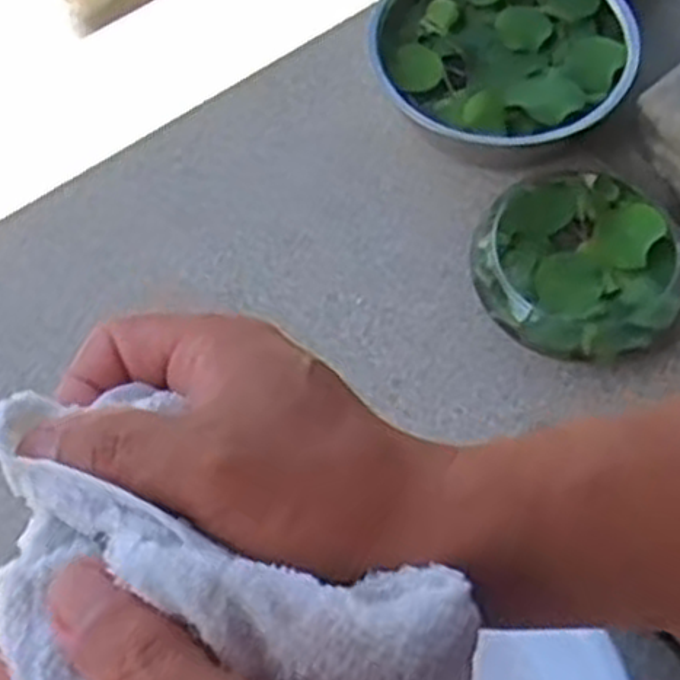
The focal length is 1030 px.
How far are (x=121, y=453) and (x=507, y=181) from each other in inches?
31.94

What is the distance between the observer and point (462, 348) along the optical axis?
983 mm

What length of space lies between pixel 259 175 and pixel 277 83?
131 mm

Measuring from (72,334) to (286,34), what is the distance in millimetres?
592

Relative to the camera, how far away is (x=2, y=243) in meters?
1.047

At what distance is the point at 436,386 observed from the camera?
3.173 ft

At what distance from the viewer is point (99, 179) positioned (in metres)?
1.074

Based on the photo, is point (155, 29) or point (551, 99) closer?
point (551, 99)

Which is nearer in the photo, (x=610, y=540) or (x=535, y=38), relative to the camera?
(x=610, y=540)

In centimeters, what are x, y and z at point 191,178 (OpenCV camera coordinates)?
(-15.8, -17.2, 108.7)

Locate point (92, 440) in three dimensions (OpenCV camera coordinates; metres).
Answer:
(-0.069, 0.027, 0.294)

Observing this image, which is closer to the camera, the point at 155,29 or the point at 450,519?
the point at 450,519

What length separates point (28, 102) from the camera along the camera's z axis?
1365 mm

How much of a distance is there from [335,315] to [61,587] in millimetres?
730

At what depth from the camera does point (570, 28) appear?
1.039m

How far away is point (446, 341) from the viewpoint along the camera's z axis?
3.236 feet

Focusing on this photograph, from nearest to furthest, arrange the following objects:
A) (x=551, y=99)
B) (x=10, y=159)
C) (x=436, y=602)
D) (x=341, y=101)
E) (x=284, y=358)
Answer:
1. (x=436, y=602)
2. (x=284, y=358)
3. (x=551, y=99)
4. (x=341, y=101)
5. (x=10, y=159)

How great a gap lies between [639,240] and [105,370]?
0.717 m

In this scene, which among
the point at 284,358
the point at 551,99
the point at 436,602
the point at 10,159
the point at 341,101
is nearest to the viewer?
the point at 436,602

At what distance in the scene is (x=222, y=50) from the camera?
4.604 feet

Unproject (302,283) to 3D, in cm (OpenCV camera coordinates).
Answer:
(-3.7, -5.7, 102.4)

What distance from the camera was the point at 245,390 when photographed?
30.4cm

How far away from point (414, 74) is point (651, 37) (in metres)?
0.317
